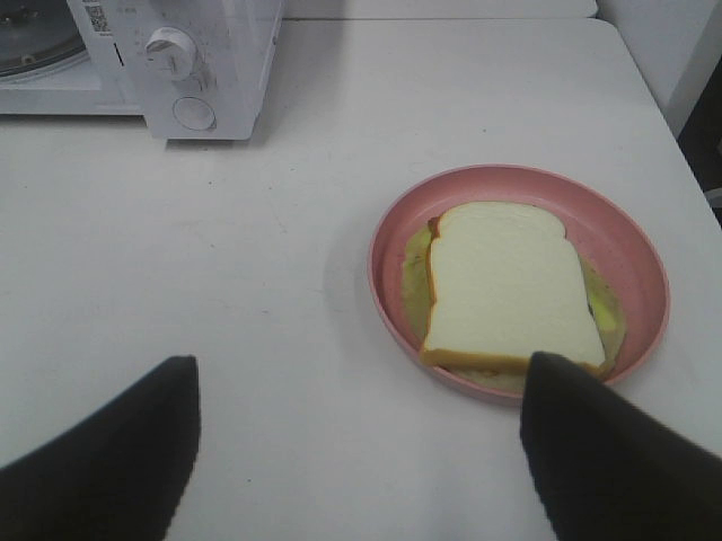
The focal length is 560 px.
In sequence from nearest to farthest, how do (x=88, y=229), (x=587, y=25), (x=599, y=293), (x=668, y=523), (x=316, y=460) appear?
(x=668, y=523) < (x=316, y=460) < (x=599, y=293) < (x=88, y=229) < (x=587, y=25)

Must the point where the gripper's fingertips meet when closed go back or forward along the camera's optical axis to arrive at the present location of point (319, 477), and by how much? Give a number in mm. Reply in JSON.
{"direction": "forward", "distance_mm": 216}

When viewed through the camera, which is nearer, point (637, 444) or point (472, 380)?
point (637, 444)

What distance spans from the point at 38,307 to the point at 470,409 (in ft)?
1.054

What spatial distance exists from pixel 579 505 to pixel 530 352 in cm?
25.2

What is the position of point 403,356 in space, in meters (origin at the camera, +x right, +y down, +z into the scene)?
(0.029, 0.074, 0.386)

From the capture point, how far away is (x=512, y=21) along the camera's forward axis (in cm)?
67.9

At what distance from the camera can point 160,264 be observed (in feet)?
1.466

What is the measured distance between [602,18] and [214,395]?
63.9cm

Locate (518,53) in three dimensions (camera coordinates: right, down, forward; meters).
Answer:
(0.176, -0.218, 0.635)

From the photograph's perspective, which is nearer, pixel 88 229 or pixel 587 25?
pixel 88 229

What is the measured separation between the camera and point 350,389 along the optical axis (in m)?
0.372

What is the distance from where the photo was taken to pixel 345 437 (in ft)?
1.151

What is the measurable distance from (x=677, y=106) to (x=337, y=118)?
0.335m

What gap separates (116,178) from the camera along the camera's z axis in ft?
1.688

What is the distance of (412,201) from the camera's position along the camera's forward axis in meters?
0.451

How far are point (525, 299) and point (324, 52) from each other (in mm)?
410

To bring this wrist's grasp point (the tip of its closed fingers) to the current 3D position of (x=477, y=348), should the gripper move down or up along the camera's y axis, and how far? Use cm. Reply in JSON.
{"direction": "down", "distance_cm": 2.9}

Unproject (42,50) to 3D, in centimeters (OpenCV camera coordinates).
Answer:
(-28.9, -18.0, 51.6)

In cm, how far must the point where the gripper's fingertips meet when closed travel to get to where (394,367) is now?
26.7

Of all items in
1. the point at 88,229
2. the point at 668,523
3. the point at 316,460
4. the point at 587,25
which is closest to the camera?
the point at 668,523

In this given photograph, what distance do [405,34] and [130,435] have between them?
2.135 ft

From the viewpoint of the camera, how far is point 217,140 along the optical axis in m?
0.546

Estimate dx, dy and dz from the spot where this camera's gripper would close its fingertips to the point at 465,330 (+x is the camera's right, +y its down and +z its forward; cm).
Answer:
(6.4, 2.0, 22.8)

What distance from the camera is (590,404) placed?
94mm

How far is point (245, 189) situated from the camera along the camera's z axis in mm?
501

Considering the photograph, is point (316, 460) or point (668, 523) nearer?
point (668, 523)
